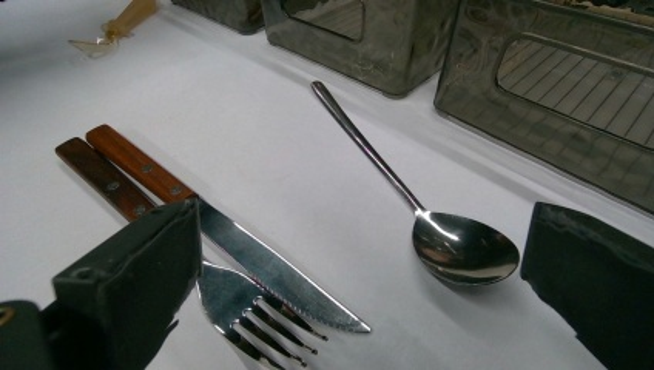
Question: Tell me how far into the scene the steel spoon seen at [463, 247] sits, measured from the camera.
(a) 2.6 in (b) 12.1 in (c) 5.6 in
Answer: c

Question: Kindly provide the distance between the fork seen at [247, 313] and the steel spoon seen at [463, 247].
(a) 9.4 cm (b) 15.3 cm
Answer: a

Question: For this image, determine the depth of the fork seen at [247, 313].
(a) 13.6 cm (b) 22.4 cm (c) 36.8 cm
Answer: a

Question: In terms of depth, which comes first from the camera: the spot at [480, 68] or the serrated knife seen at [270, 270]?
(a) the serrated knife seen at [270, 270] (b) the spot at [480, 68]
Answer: a

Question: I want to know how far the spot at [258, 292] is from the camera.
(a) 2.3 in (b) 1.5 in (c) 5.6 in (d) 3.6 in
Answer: c

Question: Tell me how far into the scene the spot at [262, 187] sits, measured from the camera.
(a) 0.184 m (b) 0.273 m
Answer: a

